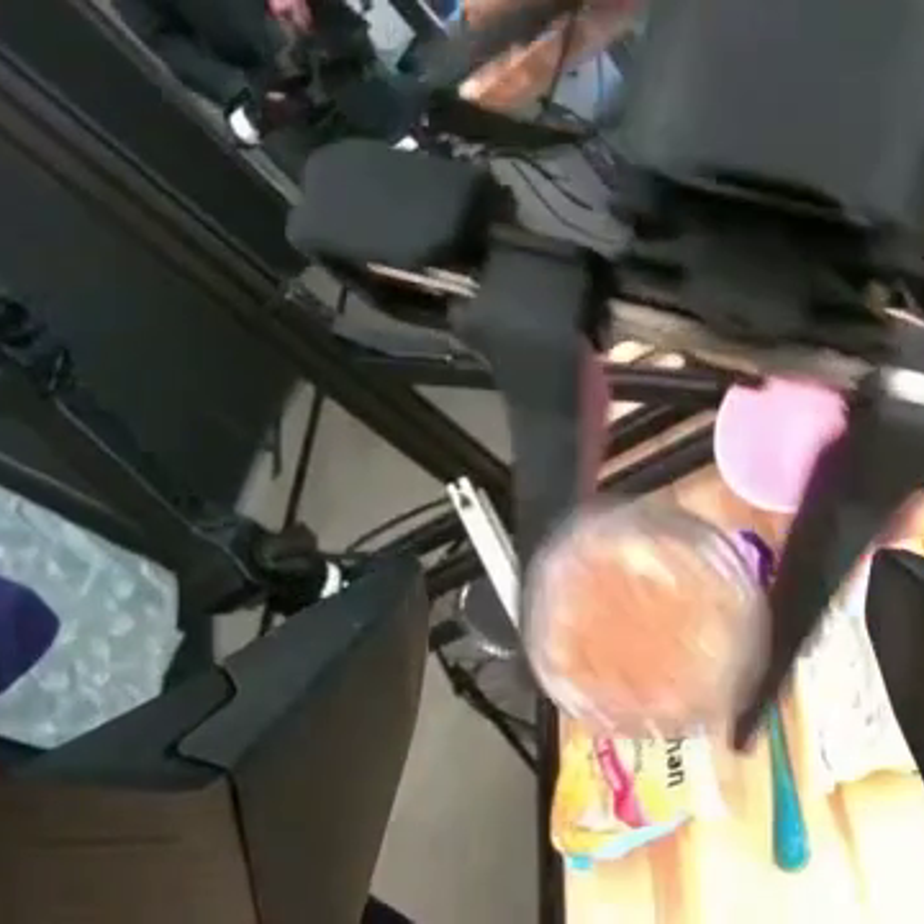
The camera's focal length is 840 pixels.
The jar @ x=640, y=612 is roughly 0.038 meters across.
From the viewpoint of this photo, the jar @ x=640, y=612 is 0.129 meters away.
